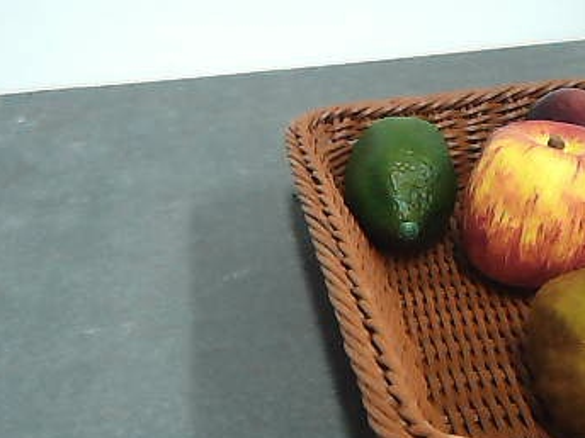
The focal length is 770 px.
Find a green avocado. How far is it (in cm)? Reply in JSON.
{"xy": [402, 177], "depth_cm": 36.5}
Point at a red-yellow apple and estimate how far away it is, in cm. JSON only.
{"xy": [548, 185], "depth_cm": 31.5}
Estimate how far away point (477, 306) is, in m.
0.349
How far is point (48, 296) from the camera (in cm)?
40.1
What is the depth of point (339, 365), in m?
0.337
